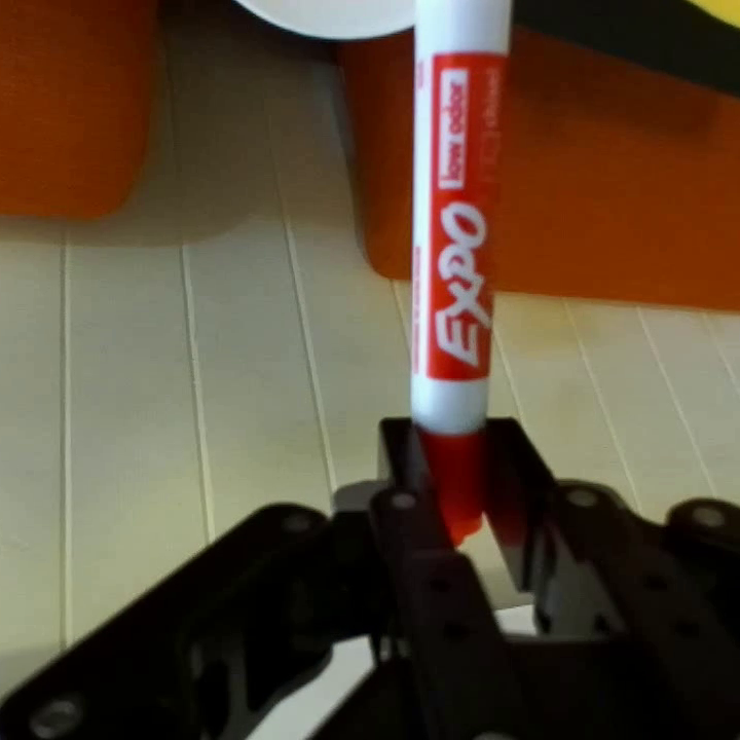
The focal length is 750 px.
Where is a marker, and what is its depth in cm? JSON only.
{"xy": [443, 404], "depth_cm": 15.7}
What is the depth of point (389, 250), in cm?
56.4
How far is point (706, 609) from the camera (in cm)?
9.2
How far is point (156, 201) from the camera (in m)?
0.552
